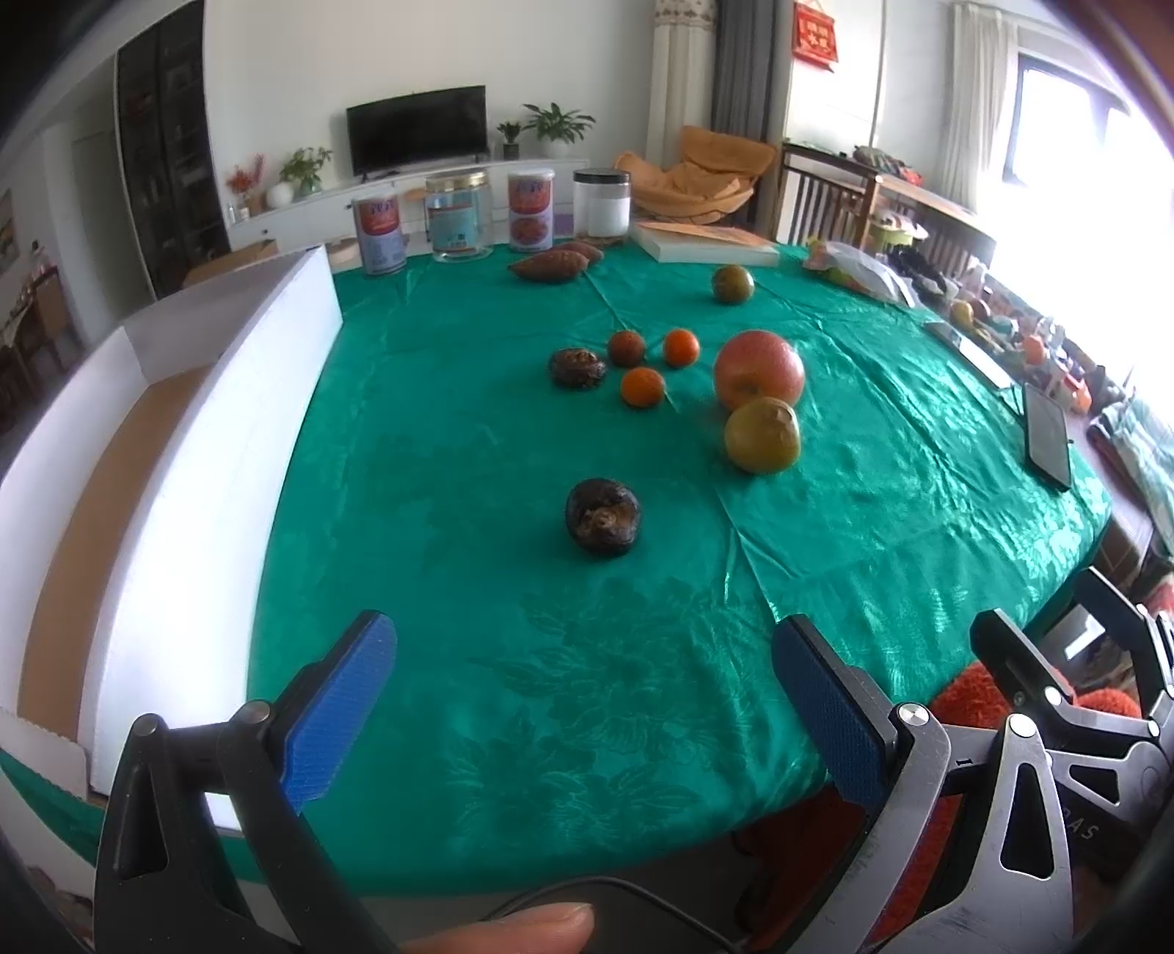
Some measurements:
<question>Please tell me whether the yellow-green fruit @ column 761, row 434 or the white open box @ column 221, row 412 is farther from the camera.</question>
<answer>the yellow-green fruit</answer>
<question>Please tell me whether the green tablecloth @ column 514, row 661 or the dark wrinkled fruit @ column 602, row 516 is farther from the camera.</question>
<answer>the dark wrinkled fruit</answer>
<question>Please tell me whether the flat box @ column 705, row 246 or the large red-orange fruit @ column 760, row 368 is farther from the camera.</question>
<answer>the flat box</answer>
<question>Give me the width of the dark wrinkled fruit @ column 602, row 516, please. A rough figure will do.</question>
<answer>4 cm</answer>
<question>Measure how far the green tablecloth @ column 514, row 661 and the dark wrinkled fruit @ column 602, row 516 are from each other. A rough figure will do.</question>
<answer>9 cm</answer>
